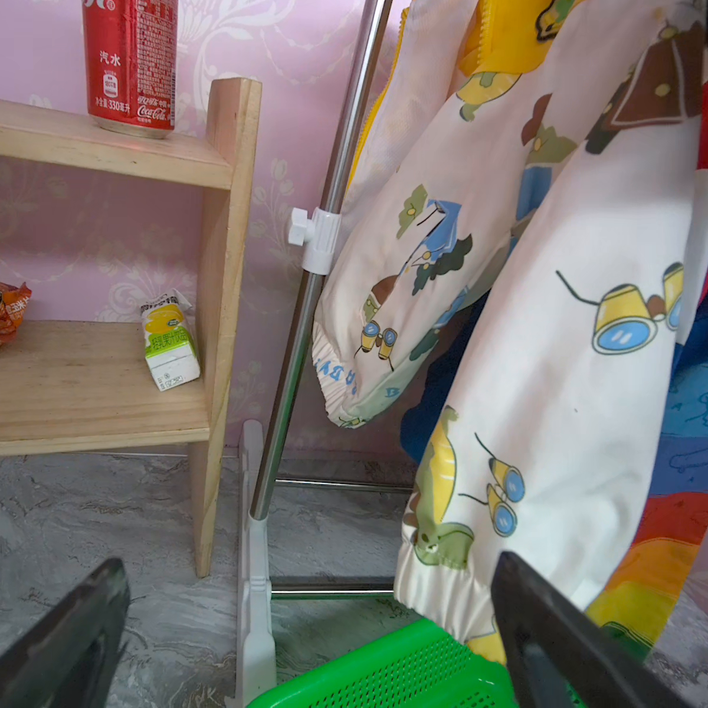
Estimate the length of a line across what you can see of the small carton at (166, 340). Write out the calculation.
Physical size ≈ 4.5 cm
Endpoints: (145, 344), (191, 336)
Size in pixels = sqrt((191 - 145)^2 + (344 - 336)^2) = 47 px
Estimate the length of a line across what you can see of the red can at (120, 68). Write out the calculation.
Physical size ≈ 6.1 cm
Endpoints: (87, 68), (174, 68)
Size in pixels = 174 - 87 = 87 px
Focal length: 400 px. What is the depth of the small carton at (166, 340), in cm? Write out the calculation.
Distance from the camera = focal length * physical size / size in pixels = 400 * 4.5 / 47 = 38.3 cm
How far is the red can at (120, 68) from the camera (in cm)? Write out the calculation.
Distance from the camera = focal length * physical size / size in pixels = 400 * 6.1 / 87 = 28.0 cm
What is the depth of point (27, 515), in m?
0.485
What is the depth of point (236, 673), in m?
0.393
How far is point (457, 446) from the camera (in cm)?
23.3
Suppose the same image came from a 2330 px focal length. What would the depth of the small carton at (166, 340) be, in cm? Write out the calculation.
Distance from the camera = focal length * physical size / size in pixels = 2330 * 4.5 / 47 = 223.1 cm
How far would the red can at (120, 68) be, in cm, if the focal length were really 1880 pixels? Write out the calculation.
Distance from the camera = focal length * physical size / size in pixels = 1880 * 6.1 / 87 = 131.8 cm
